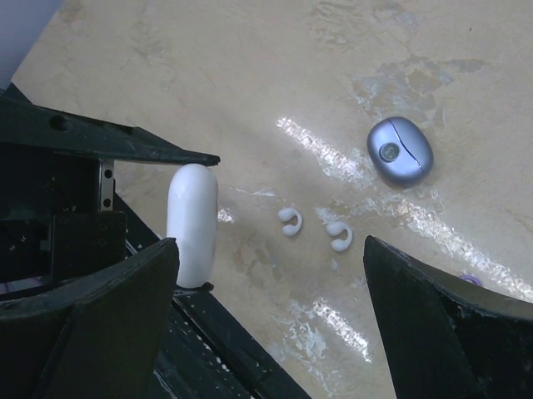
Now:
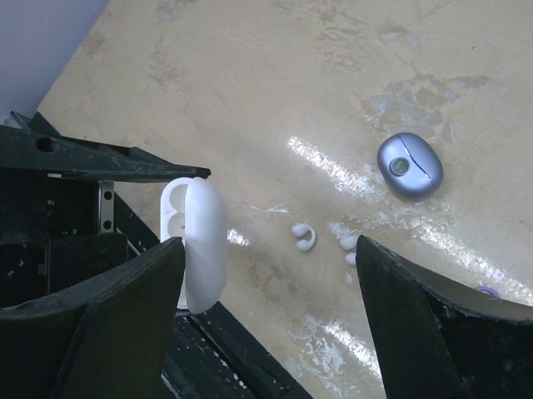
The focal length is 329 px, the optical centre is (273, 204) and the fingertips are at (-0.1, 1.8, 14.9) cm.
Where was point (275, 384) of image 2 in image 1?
[258, 367]
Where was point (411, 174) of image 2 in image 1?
[401, 160]
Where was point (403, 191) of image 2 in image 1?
[392, 177]
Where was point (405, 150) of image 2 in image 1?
[395, 135]
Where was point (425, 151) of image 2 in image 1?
[416, 137]
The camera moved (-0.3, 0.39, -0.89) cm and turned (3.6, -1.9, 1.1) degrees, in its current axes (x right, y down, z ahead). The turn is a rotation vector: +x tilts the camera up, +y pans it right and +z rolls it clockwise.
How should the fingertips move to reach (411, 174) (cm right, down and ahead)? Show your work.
Same point in image 1: (401, 160)
Lens distortion: small
With the camera's turn undone = (401, 160) rotated by (-3.6, 1.9, -1.1) degrees = (412, 178)
Shift in y = 178 - 174 = 4 px, too small to triangulate
Depth by eye ≈ 28.5 cm
Right of the camera ≈ 12.1 cm
Down from the camera ≈ -2.7 cm
From the fingertips = (right, down, depth) - fingertips = (12.1, -2.7, 28.5) - (-0.1, 1.8, 14.9) = (12.2, -4.5, 13.6) cm
Between the fingers? no
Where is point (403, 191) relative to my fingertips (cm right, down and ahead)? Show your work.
Same point in image 1: (392, 177)
Lens distortion: small
With the camera's turn undone = (392, 177) rotated by (-3.6, 1.9, -1.1) degrees = (404, 195)
Shift in y = 195 - 191 = 4 px, too small to triangulate
Depth by eye ≈ 29.1 cm
Right of the camera = (x - centre x) * depth / focal length = (403 - 273) * 29.1 / 329 = 11.5 cm
Down from the camera = (y - centre y) * depth / focal length = (191 - 204) * 29.1 / 329 = -1.1 cm
From the fingertips = (right, down, depth) - fingertips = (11.5, -1.1, 29.1) - (-0.1, 1.8, 14.9) = (11.6, -2.9, 14.2) cm
Between the fingers? no
